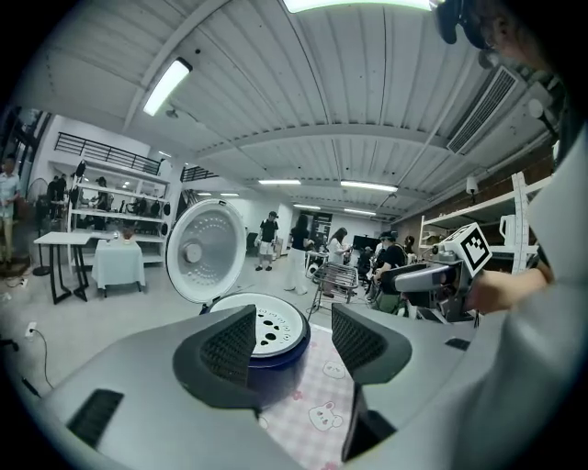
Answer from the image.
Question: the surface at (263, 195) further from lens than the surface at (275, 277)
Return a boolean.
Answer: true

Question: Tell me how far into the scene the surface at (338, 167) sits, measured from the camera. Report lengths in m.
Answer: 2.99

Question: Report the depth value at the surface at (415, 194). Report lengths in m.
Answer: 2.93

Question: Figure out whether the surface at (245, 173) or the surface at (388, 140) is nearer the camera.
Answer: surface at (388, 140)

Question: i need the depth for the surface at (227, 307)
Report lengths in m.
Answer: 0.33

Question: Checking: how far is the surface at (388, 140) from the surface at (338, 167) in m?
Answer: 1.55

